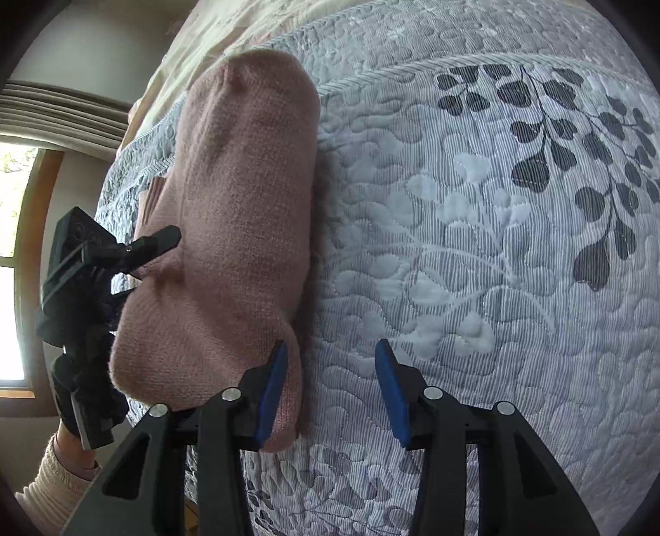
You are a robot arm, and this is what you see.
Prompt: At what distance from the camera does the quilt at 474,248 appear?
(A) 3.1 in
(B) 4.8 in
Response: B

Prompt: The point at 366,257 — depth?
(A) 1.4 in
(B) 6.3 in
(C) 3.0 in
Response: B

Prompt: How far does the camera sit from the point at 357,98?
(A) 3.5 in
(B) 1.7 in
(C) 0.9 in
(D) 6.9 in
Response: D

